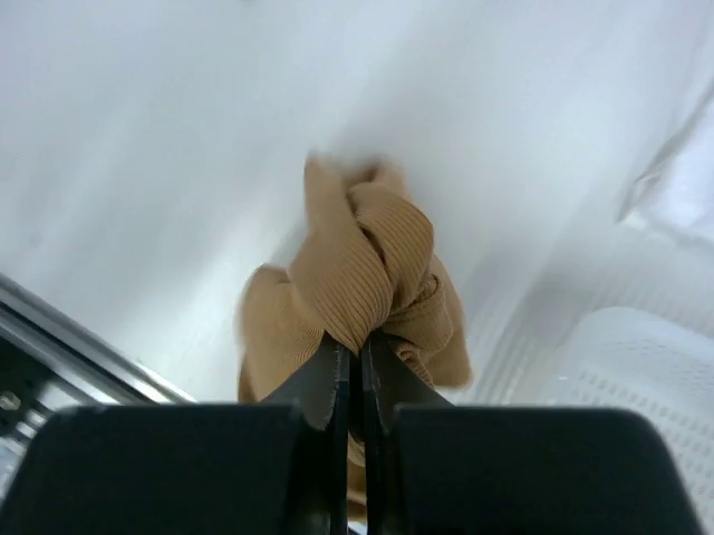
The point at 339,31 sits 14.8 in from the camera.
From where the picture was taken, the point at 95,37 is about 15.0 in away.
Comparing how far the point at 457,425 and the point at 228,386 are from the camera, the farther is the point at 228,386.
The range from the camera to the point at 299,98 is 14.9 in.
